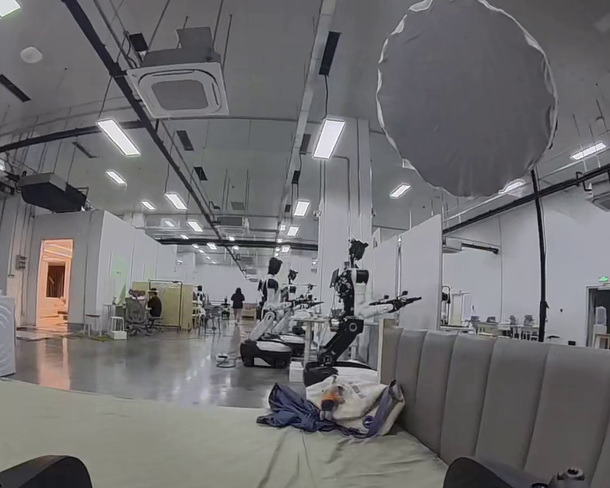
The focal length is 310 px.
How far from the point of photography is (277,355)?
4026 millimetres

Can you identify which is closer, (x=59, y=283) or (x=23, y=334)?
(x=23, y=334)

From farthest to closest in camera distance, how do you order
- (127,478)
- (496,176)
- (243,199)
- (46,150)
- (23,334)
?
(243,199) → (46,150) → (23,334) → (496,176) → (127,478)

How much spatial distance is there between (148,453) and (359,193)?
6654mm

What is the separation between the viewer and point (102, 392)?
2240 millimetres

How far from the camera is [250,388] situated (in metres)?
2.98

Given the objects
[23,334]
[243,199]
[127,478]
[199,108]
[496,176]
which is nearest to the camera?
[127,478]

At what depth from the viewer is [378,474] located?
599 mm

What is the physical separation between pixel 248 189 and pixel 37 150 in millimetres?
5787

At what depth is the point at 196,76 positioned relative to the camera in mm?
3039

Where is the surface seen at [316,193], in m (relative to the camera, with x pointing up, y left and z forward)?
(1.248, -0.296, 7.797)

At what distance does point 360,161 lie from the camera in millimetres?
6973

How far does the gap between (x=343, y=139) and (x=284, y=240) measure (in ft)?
9.93

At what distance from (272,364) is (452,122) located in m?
3.71

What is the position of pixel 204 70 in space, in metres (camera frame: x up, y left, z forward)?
(1.903, 0.986, 2.971)

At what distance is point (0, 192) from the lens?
17.300 feet

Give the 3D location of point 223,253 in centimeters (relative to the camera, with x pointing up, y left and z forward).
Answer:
(-20.9, 210.7, 798.9)

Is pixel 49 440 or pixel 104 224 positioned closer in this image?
pixel 49 440

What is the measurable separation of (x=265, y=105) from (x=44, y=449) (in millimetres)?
6838

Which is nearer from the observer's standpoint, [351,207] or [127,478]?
[127,478]

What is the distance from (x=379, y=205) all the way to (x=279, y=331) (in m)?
5.29

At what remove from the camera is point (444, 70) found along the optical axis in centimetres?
108.6

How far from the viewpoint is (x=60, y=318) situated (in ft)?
19.30
